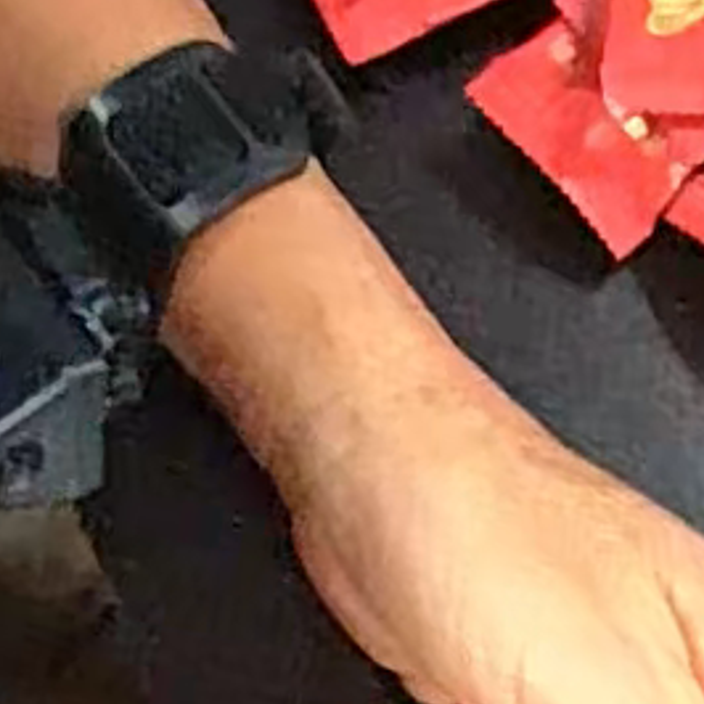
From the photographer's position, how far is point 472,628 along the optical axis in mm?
250

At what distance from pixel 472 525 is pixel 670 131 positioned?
0.369 feet

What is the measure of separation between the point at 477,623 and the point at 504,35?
14.0cm

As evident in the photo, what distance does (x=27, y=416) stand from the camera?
0.275m

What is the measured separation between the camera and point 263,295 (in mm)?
278

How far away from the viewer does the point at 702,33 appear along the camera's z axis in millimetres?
318

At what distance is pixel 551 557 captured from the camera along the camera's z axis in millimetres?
249

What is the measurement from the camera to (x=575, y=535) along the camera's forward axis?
9.83 inches

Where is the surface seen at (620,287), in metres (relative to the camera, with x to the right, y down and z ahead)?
(0.057, -0.014, 0.332)

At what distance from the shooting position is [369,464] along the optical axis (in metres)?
0.261

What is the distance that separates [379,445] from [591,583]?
0.041 metres

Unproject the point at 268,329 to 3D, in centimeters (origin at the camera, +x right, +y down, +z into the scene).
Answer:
(-1.4, -0.4, 27.8)

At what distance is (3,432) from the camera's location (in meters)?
0.274

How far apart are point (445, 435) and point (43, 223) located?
9.1cm

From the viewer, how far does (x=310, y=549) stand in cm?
28.3

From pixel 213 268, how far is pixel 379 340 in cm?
3.5

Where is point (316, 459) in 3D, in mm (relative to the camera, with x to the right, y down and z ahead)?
(-6, 18, 272)
